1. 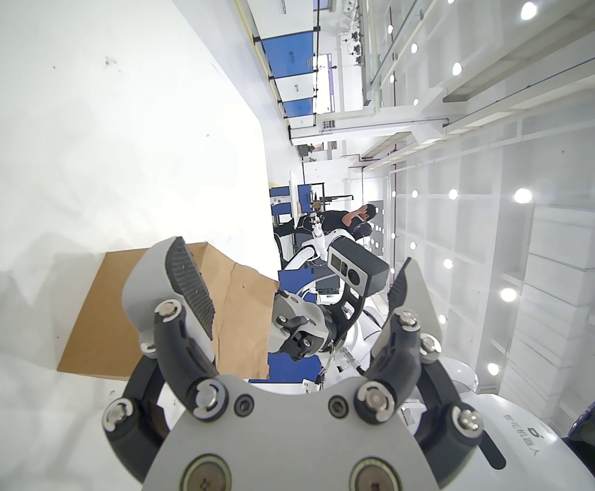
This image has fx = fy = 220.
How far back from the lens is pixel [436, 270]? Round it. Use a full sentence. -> Seen from the camera, pixel [436, 270] lies at a depth of 5.3m.
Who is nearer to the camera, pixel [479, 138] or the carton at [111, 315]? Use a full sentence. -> For pixel [479, 138] versus the carton at [111, 315], closer to the camera is the carton at [111, 315].
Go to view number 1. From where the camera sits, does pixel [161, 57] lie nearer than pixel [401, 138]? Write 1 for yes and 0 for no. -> 1
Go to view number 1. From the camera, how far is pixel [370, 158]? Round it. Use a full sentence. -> Pixel [370, 158] is at a depth of 6.6m.
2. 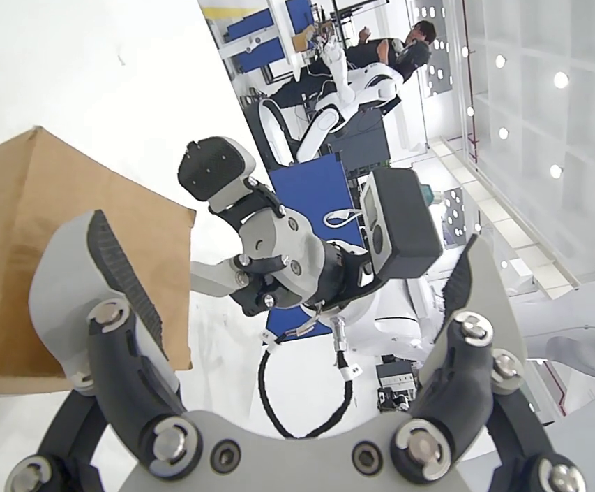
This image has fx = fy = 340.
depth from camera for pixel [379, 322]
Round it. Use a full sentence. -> The range from the camera to pixel [379, 322] is 0.3m.
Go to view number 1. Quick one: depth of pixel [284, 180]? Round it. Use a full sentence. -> Pixel [284, 180] sits 4.9m from the camera.
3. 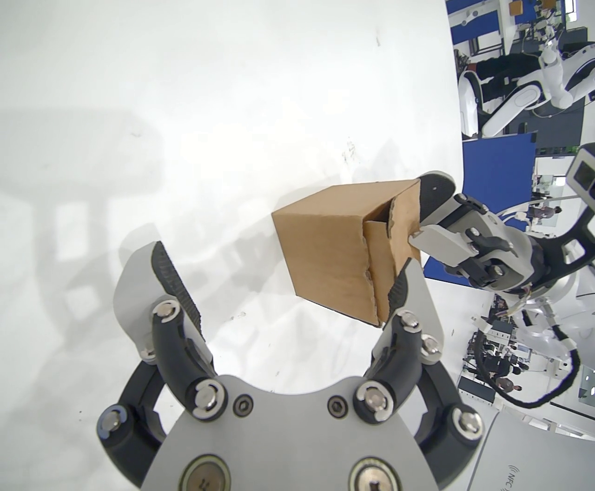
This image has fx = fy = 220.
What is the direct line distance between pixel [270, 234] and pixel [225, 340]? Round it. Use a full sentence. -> The distance separating pixel [270, 234] and pixel [225, 340] is roughly 0.1m.
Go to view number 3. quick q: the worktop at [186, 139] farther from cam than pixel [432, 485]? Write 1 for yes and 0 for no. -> 1
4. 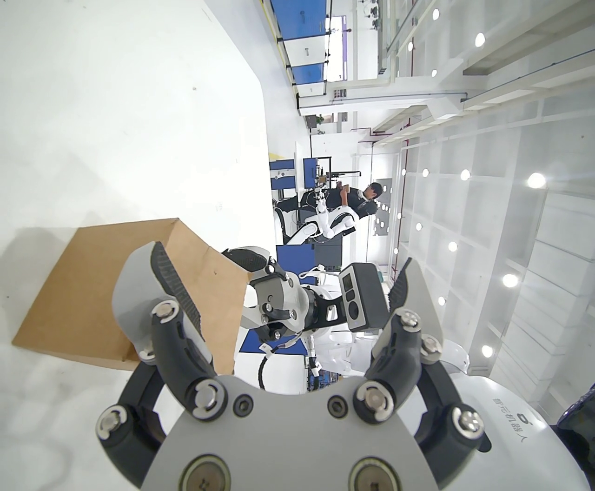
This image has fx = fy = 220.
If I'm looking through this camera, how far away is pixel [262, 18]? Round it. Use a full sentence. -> Seen from the camera, pixel [262, 18] lies at a depth of 3.1m.
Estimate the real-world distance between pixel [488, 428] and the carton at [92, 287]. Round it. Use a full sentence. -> The 3D distance between pixel [488, 428] and the carton at [92, 287] comes to 0.5m.
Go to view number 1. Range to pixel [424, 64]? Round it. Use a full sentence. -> The z-distance from the camera to pixel [424, 64] is 4.5m.
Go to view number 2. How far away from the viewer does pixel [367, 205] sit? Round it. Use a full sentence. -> From where the picture was taken, pixel [367, 205] is about 0.2m away.
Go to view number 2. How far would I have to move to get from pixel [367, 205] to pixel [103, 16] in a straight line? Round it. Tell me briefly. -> Straight-line distance, pixel [367, 205] to pixel [103, 16]: 0.3m.
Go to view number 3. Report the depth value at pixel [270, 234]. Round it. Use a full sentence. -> Along the camera's viewing axis, pixel [270, 234] is 0.2m out.
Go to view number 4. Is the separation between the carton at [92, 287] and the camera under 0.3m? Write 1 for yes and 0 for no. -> 1
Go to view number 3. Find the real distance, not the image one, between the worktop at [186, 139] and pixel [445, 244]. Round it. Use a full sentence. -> The worktop at [186, 139] and pixel [445, 244] sit about 0.2m from each other.
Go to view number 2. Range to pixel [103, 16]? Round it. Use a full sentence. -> As far as I can tell, pixel [103, 16] is 0.3m from the camera.
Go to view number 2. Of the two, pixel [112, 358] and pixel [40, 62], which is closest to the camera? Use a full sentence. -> Between pixel [112, 358] and pixel [40, 62], the one more in the foreground is pixel [112, 358].
